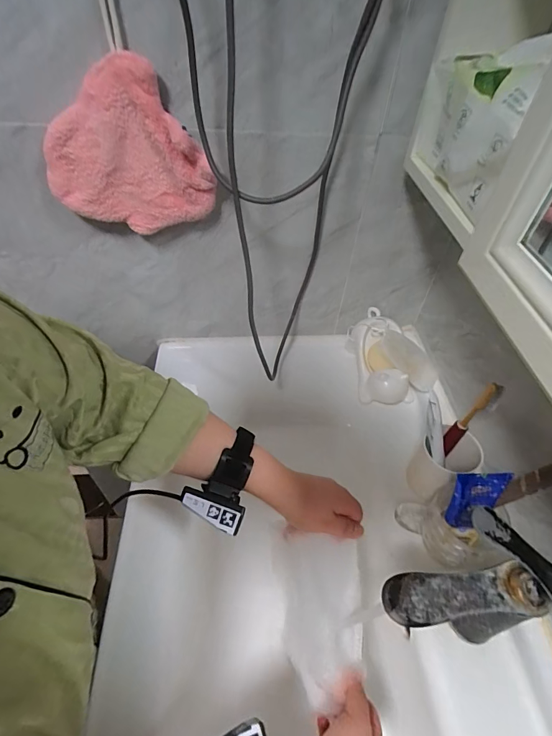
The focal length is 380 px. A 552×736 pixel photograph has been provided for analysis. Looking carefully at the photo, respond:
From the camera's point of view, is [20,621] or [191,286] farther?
[191,286]

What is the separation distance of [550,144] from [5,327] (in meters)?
0.392

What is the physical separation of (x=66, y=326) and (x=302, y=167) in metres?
0.335

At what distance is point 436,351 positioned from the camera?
0.646m

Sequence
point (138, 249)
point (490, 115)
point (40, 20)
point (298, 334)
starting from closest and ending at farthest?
point (490, 115) < point (40, 20) < point (138, 249) < point (298, 334)

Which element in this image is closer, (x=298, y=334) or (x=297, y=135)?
(x=297, y=135)

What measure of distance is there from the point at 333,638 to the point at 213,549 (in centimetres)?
21.2

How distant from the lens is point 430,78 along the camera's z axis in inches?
16.20

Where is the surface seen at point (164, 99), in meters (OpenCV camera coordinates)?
(-0.126, -0.303, 0.431)

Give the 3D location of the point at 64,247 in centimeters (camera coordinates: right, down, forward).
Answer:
(-30.6, -17.4, 55.3)

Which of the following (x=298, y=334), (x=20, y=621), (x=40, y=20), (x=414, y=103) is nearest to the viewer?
(x=20, y=621)

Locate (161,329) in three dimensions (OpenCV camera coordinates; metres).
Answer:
(-0.206, -0.070, 0.688)

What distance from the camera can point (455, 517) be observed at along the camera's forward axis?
430mm

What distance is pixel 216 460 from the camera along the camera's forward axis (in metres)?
0.405

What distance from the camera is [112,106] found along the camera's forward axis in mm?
407

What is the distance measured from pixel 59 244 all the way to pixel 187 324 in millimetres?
227

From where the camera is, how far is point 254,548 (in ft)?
1.836

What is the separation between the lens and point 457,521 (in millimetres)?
433

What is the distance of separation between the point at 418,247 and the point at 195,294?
365 millimetres

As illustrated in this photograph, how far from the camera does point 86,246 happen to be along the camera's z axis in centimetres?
55.4

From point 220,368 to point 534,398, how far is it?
45.7 centimetres

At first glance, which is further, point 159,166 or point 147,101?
point 159,166

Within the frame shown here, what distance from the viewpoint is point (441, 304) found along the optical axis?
2.182 feet
